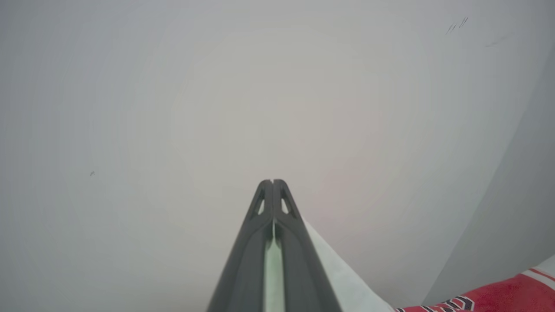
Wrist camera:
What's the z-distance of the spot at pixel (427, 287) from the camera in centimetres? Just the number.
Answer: 48.1
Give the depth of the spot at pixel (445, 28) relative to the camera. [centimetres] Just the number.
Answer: 36.7
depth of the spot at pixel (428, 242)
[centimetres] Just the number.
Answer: 43.8
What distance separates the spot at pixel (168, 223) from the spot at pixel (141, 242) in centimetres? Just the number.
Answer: 6.2
